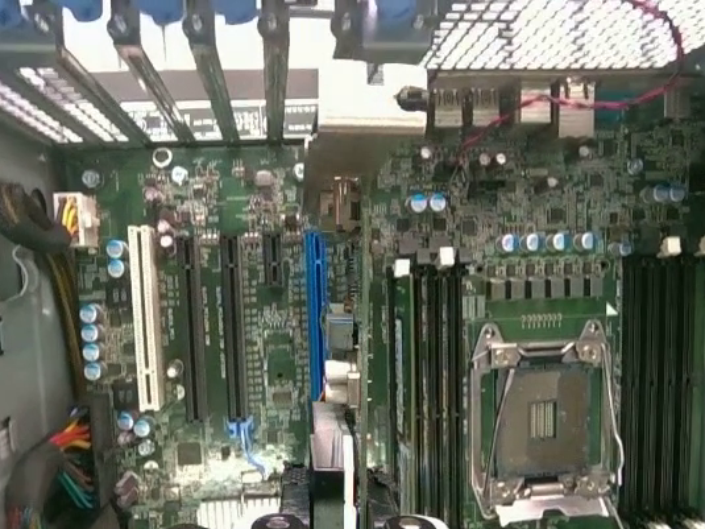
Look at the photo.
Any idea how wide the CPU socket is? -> 7.9cm.
